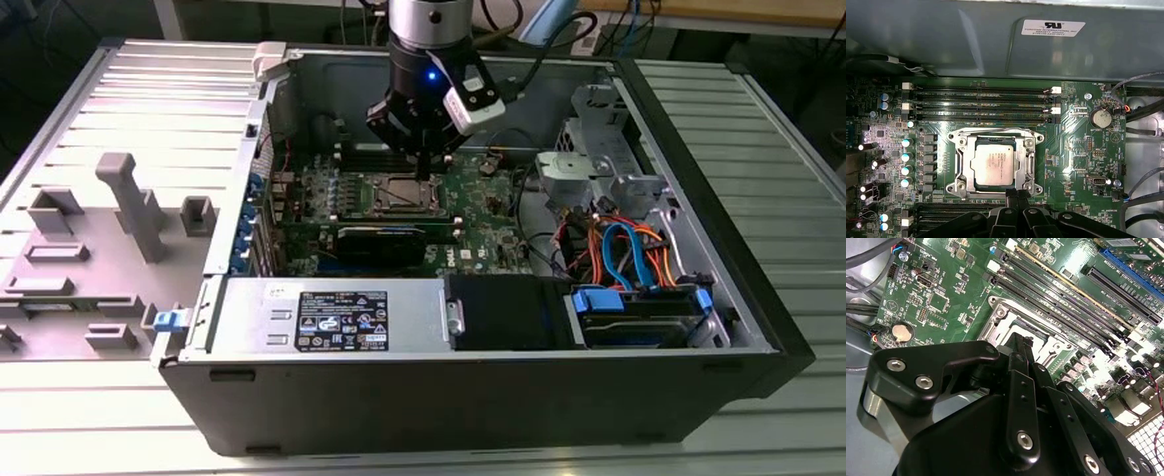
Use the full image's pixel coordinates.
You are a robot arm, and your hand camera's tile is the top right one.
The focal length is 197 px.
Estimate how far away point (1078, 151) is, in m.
0.214
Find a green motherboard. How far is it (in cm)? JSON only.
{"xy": [1080, 148], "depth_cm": 21.4}
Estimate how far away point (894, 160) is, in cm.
20.6
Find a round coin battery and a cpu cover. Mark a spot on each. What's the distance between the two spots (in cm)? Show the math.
Round coin battery: pixel (1101, 117), depth ≈ 20.8 cm
Cpu cover: pixel (1027, 159), depth ≈ 20.5 cm
Difference across the image ≈ 9.0 cm
Depth difference = 20.8 - 20.5 = 0.3 cm
Distance = sqrt(difference across the image^2 + depth difference^2) = sqrt(9.0^2 + 0.3^2) = 9.0 cm
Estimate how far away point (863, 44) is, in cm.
13.7
